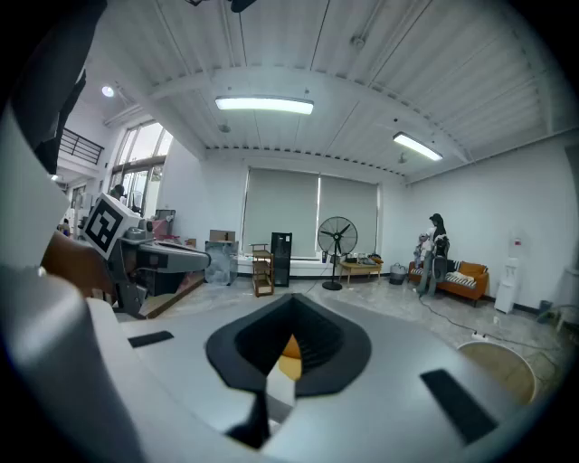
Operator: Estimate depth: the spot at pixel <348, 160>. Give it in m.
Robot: Approx. 3.06 m.
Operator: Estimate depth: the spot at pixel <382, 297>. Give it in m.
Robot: Approx. 2.08 m.
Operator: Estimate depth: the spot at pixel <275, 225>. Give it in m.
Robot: Approx. 3.19 m.
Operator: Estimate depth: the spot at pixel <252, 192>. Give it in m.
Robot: Approx. 3.15 m.
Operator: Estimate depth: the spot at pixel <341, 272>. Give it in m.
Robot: Approx. 3.03 m.
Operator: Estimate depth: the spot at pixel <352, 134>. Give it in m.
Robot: Approx. 2.07 m.
